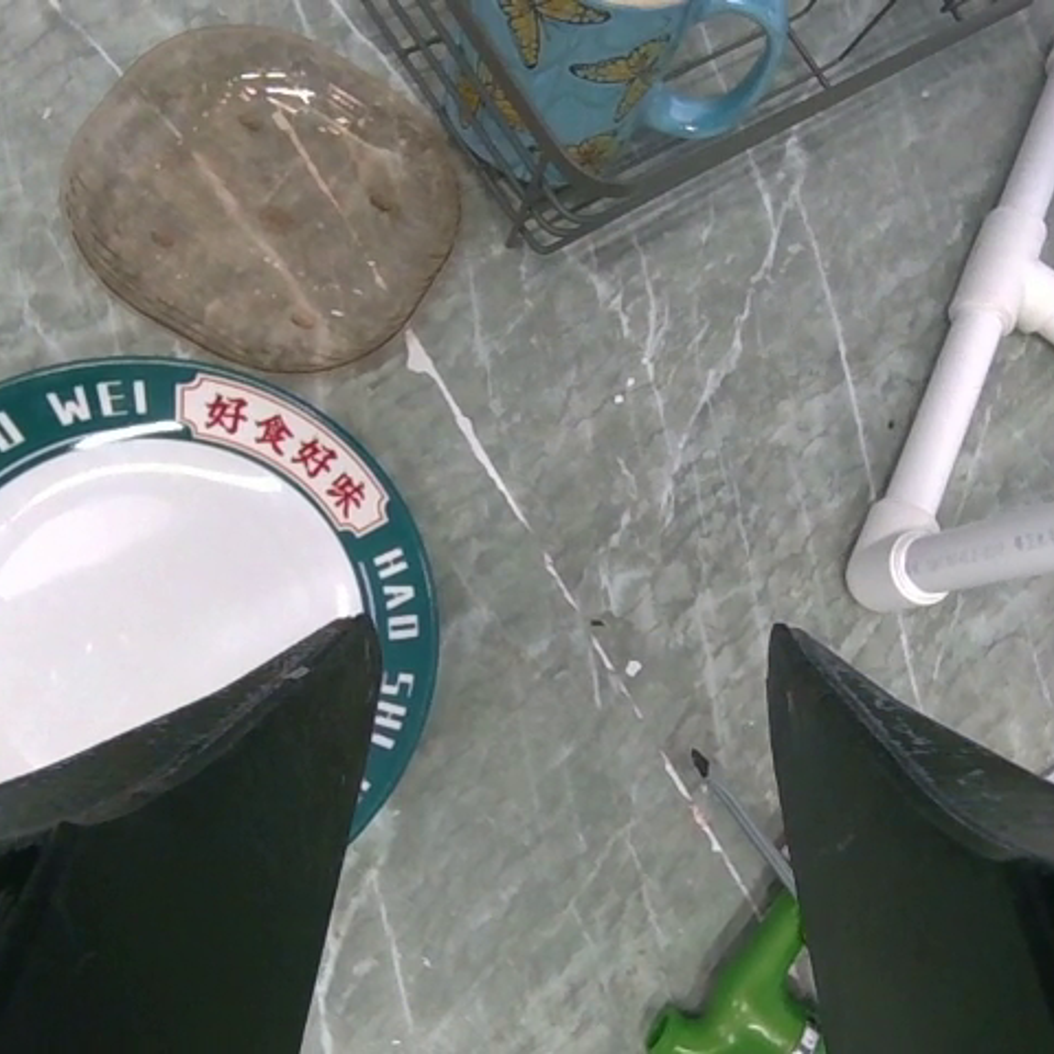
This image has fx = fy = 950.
Q1. With the gripper at the image centre, which of its sides is more likely to bump the translucent brownish dish at (264, 187), left or right?
A1. Left

Q2. Which side of the translucent brownish dish at (264, 187) would you tap to send it toward the middle of the picture, right or left?
A2. Left

